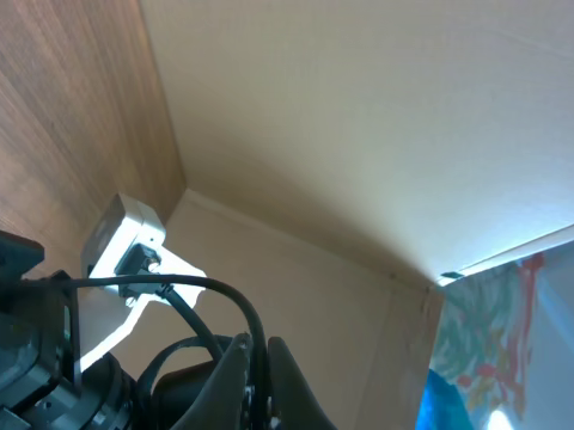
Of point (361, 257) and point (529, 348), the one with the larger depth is point (529, 348).
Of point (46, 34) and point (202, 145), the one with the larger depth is point (202, 145).
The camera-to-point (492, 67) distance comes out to 44.5 centimeters.
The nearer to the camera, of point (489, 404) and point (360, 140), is point (360, 140).
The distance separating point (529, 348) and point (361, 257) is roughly 209.5 centimeters.
